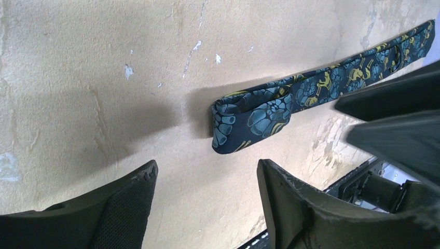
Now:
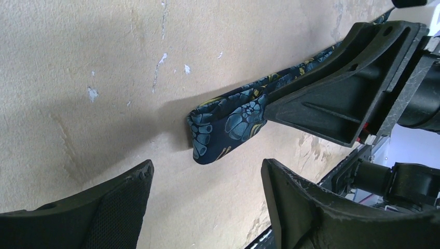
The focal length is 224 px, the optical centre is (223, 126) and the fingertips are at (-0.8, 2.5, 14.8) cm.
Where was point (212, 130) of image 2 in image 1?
[235, 122]
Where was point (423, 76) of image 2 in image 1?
out of view
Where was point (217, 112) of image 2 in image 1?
[241, 105]
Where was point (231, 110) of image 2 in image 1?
[255, 105]
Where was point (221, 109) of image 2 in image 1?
[245, 102]
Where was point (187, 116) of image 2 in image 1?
[211, 105]
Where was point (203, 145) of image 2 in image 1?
[223, 135]
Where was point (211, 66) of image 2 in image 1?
[241, 59]
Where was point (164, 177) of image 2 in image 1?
[182, 161]
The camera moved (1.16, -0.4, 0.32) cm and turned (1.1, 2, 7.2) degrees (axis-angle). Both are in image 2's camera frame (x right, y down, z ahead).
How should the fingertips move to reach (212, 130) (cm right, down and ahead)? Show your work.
In image 1: (235, 122)
Lens distortion: small, but the point shifts too little to triangulate reliably
Estimated depth: about 17.5 cm
Right of the camera = (x - centre x) * depth / focal length = (212 - 223) * 17.5 / 224 = -0.9 cm
Down from the camera = (y - centre y) * depth / focal length = (130 - 126) * 17.5 / 224 = 0.3 cm
From the fingertips = (right, down, depth) - fingertips = (-0.9, 0.3, 17.5) - (-0.8, 2.5, 14.8) = (-0.1, -2.2, 2.7) cm
If I closed now, would that point be between the fingertips? no
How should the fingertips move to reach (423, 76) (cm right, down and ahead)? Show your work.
In image 1: out of view, so can't triangulate
Estimated depth: about 16.3 cm
Right of the camera: about 14.8 cm
Down from the camera: about -3.7 cm
From the fingertips = (right, down, depth) - fingertips = (14.8, -3.7, 16.3) - (-0.8, 2.5, 14.8) = (15.6, -6.2, 1.5) cm
If I closed now, would that point be between the fingertips? no
